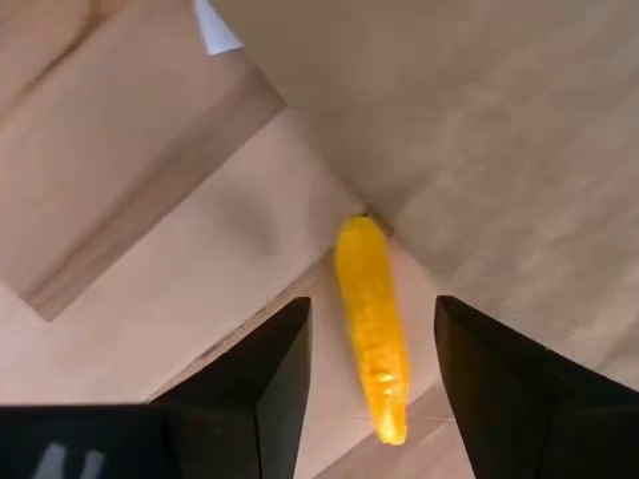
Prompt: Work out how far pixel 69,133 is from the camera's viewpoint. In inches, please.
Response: Approximately 5 in.

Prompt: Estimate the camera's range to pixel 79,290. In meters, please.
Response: Close to 0.13 m.

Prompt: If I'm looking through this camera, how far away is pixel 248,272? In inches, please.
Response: Pixel 248,272 sits about 5 in away.

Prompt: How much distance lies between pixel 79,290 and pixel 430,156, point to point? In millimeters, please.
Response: Close to 105 mm.

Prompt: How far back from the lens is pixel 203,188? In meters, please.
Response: It's about 0.12 m away.

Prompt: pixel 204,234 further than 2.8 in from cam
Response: Yep

